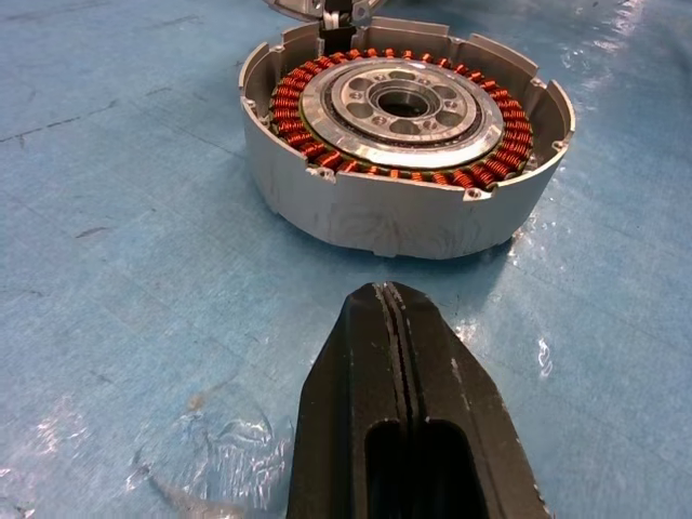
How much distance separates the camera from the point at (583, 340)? about 11.2 centimeters
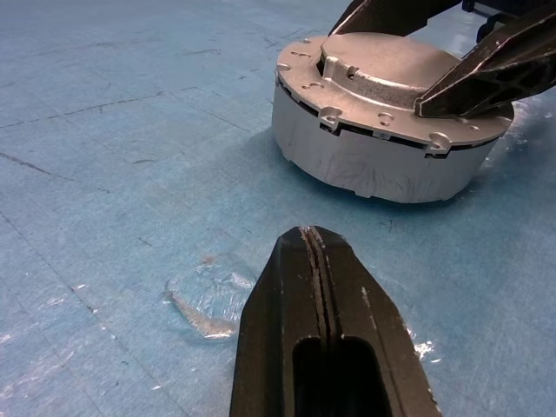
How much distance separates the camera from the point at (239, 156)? about 15.3 centimeters
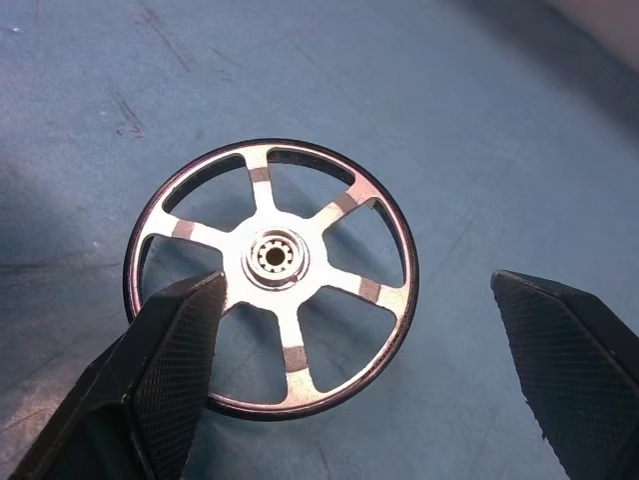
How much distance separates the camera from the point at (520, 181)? about 23.4 centimeters
